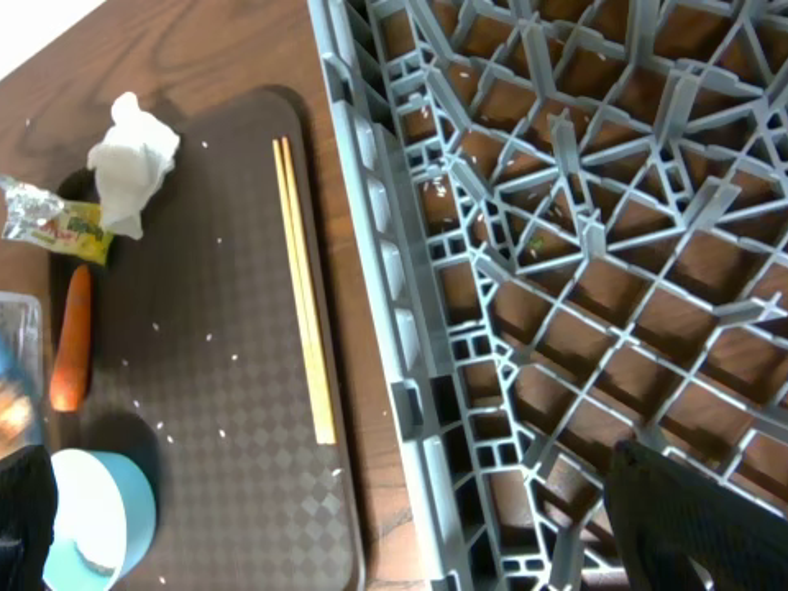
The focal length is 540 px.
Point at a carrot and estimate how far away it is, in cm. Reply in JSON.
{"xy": [68, 388], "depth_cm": 48.3}
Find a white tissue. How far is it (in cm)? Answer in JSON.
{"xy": [133, 155], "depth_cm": 47.4}
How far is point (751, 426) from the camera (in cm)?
27.1
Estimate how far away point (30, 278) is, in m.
0.564
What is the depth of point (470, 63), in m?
0.354
